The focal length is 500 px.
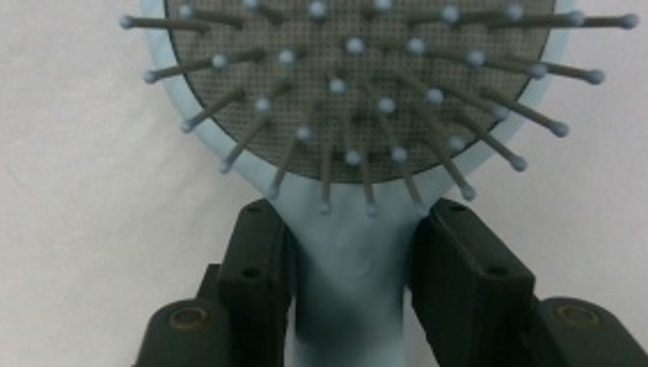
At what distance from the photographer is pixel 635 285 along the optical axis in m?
0.117

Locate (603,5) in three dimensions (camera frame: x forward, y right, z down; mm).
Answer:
(104, 57, -36)

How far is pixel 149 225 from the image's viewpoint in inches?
4.46

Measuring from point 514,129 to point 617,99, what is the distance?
47mm

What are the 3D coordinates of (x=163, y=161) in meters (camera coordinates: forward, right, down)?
(0.110, -0.036, -0.005)

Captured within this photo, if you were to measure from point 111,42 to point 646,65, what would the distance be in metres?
0.113

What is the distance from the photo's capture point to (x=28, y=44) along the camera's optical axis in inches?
4.13

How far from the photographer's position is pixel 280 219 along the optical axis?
8.6 cm

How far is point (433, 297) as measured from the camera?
0.083m

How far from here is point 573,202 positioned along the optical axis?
0.113 metres

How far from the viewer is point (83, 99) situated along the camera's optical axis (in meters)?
0.107

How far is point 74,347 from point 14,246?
0.093ft

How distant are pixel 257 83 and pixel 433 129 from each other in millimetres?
27

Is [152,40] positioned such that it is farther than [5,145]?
No

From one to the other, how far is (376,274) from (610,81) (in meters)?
0.068

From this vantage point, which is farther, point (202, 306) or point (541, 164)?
point (541, 164)

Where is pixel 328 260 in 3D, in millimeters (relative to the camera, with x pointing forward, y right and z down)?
(85, 1, 13)

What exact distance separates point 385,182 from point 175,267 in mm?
61

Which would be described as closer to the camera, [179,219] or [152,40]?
[152,40]

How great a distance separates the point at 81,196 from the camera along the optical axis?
0.112 m

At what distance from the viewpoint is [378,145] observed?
76mm
